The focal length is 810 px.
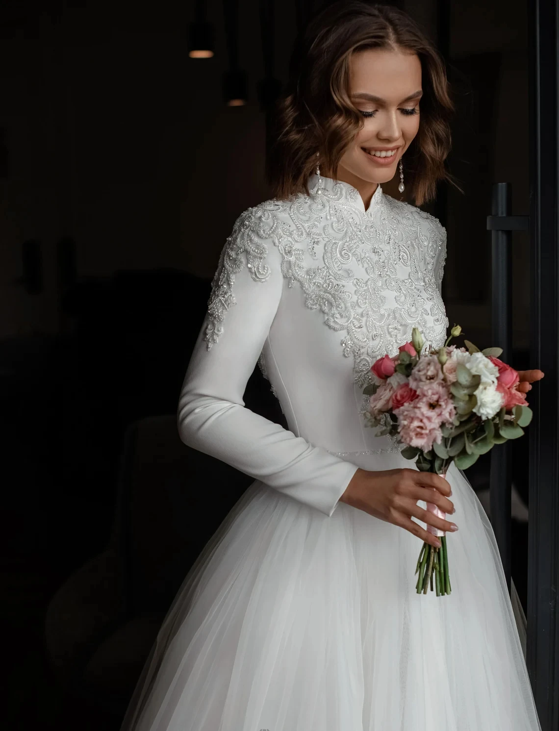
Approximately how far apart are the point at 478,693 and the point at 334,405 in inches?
21.7

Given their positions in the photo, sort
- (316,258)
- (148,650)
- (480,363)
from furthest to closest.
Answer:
(148,650), (316,258), (480,363)

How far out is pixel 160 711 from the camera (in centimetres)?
144

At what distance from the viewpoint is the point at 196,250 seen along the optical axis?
218 cm

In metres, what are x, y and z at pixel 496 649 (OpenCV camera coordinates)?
(0.39, 0.51, 1.44)

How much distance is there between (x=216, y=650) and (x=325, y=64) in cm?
108

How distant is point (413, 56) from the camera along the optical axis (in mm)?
1520

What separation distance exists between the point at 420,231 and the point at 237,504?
69 cm

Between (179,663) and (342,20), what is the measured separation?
1.21m

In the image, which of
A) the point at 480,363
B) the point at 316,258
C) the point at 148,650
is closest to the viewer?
the point at 480,363

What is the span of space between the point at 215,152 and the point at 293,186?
0.66 meters

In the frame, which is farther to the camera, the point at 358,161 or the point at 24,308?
the point at 24,308

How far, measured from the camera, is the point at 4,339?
7.13 ft

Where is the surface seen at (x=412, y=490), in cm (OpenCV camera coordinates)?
(22, 20, 131)

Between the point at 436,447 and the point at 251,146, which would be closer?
the point at 436,447

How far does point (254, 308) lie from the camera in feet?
4.83

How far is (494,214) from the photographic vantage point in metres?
1.66

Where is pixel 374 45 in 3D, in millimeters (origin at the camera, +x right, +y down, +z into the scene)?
(174, -587, 1482)

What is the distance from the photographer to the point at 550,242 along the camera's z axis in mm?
1569

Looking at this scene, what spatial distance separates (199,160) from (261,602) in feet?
4.06

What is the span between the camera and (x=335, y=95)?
146cm

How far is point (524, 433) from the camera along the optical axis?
74.9 inches

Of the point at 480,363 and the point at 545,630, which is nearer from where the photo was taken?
the point at 480,363
